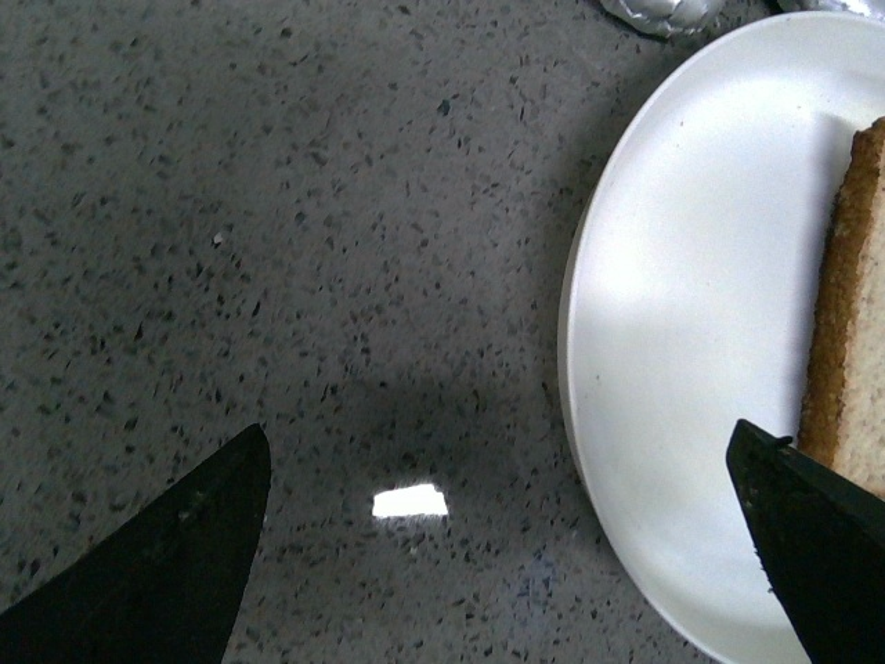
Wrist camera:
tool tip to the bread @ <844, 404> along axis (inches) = 1.8
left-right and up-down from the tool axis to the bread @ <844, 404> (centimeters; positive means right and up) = [10.4, -2.6]
